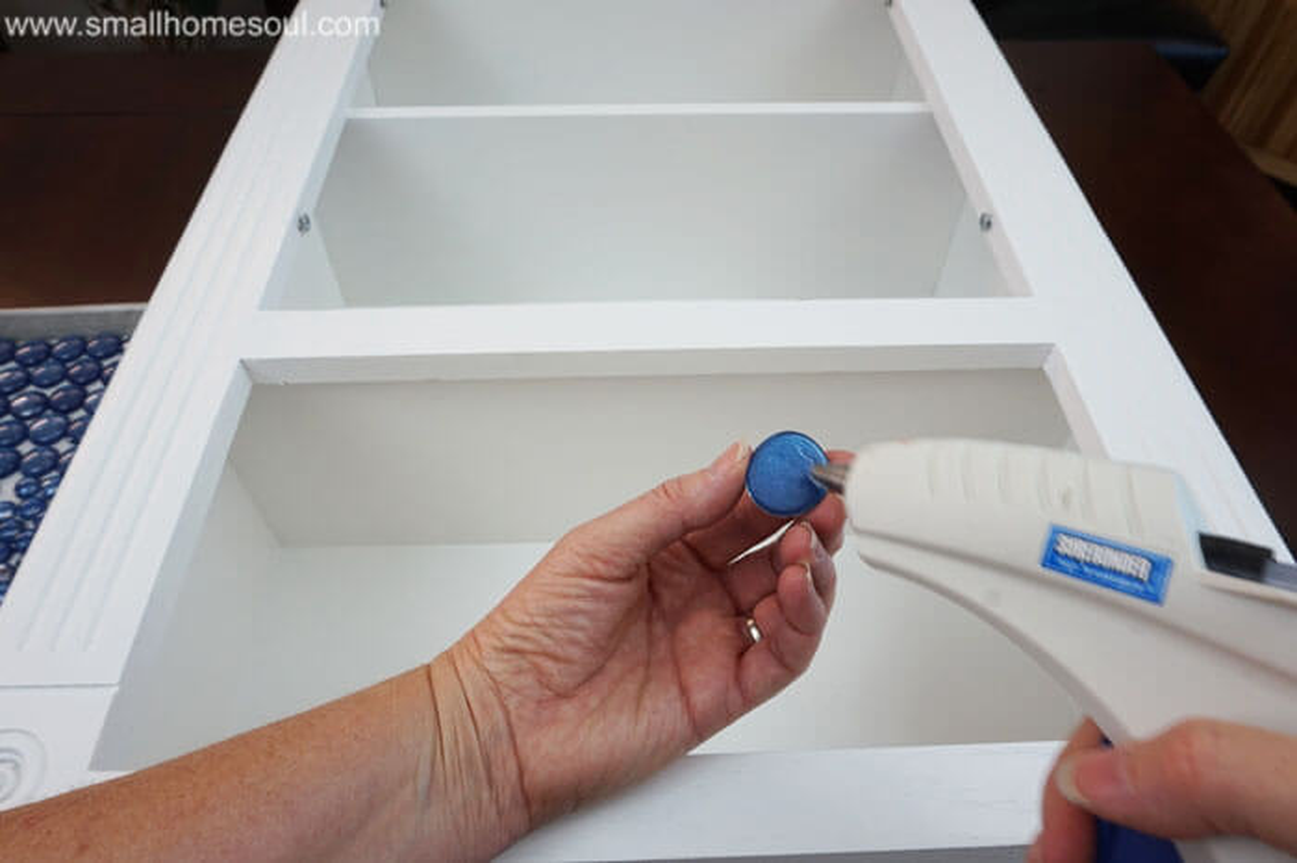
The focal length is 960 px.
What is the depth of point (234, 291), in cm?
39.7
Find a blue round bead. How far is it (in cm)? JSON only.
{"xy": [786, 475], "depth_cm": 28.9}
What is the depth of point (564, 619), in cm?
31.6
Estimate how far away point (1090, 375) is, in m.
0.368
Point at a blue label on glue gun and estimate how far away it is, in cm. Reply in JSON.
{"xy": [1107, 563], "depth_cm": 21.4}
